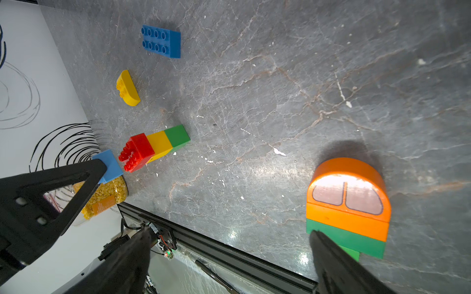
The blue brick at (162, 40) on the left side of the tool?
Yep.
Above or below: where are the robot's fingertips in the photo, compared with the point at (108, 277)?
Above.
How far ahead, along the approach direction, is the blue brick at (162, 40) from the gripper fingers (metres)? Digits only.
0.209
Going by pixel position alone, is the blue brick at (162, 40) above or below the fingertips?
Above.
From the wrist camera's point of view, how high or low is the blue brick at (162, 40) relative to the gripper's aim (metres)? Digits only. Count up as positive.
0.110
